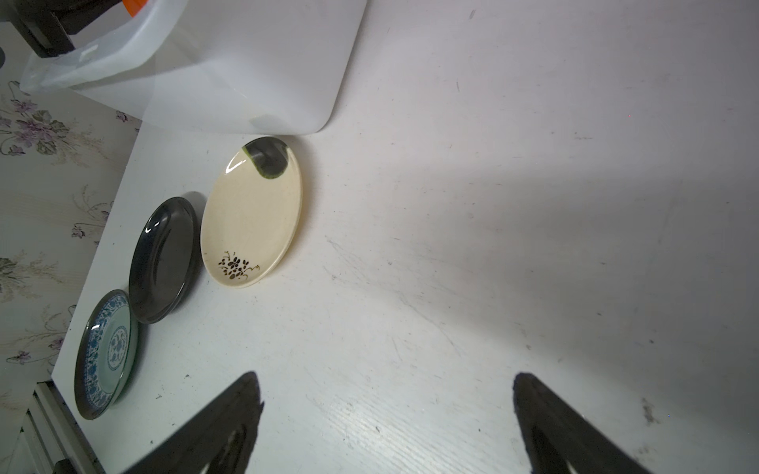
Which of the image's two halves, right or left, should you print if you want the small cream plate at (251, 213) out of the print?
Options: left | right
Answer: right
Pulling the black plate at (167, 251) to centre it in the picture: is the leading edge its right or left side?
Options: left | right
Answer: right
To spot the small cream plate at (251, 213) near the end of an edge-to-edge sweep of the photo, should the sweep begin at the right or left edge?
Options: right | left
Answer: right
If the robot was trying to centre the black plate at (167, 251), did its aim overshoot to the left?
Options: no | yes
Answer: no
